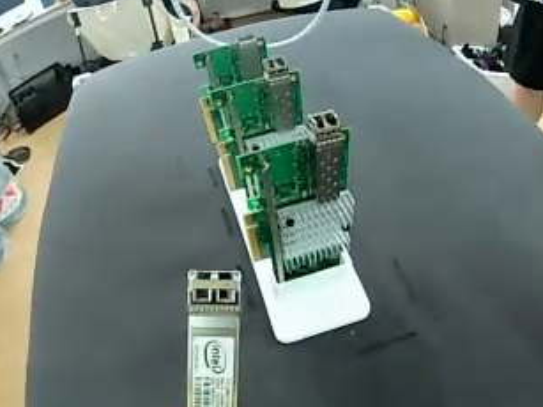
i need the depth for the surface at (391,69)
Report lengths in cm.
54.4 cm.
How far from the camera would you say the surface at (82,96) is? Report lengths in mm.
619 mm.
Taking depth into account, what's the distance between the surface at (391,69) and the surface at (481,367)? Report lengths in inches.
17.8 in.
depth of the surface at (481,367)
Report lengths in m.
0.240 m.
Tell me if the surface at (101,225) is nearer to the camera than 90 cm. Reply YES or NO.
YES.
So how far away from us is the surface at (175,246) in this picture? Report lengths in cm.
34.6 cm.
